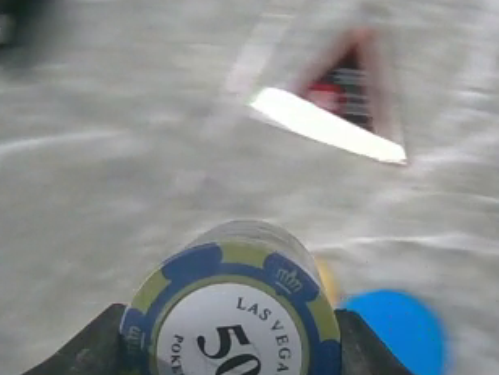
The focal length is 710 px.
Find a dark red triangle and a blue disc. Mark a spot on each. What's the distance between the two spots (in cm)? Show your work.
Dark red triangle: pixel (337, 86), depth ≈ 30.3 cm
Blue disc: pixel (394, 314), depth ≈ 28.7 cm
Offset across the image ≈ 9.8 cm
Depth offset = 30.3 - 28.7 = 1.6 cm
Straight-line distance = √(offset across the image² + depth offset²) = √(9.8² + 1.6²) = 9.9 cm
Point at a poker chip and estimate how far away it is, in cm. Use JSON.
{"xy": [227, 322], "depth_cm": 12.4}
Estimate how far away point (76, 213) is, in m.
0.350
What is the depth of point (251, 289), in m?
0.123
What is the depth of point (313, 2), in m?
0.308
